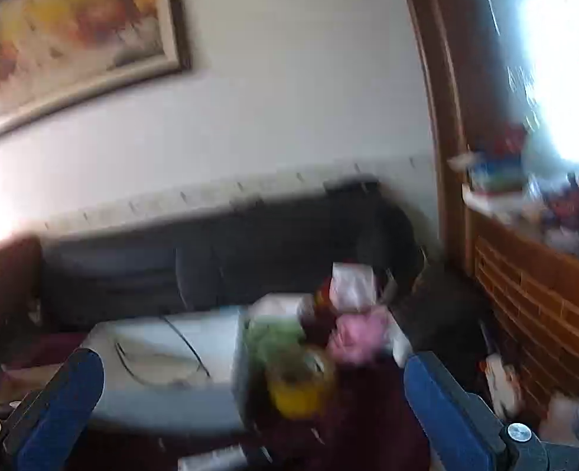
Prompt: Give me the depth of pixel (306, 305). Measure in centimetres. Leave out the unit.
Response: 137.0

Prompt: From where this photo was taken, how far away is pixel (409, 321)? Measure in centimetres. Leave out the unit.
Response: 117.9

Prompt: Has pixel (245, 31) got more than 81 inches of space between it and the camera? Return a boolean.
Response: False

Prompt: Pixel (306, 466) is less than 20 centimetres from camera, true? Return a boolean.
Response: False

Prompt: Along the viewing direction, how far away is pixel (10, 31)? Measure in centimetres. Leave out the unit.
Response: 147.9

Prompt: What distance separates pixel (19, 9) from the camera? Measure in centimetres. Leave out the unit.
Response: 144.9

